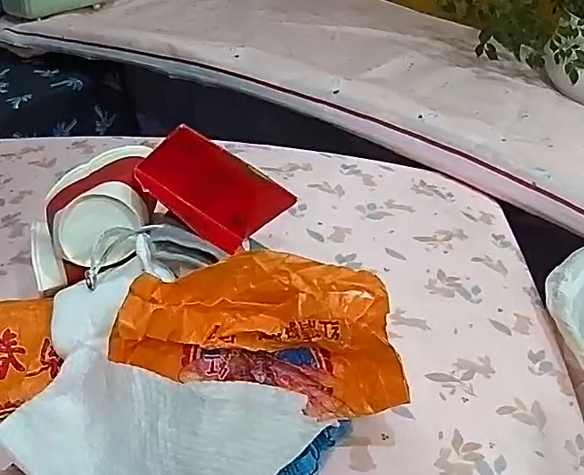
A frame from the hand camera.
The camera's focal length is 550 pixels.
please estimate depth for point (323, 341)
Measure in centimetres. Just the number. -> 25.8
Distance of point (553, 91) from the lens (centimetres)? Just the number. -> 82.3
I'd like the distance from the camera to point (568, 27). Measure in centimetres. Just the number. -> 74.5
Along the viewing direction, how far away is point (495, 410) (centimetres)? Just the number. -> 31.7
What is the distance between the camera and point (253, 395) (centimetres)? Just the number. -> 24.1
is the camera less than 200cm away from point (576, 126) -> Yes.
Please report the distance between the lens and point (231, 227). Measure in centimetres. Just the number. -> 36.4
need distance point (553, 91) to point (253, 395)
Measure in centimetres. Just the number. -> 80.6
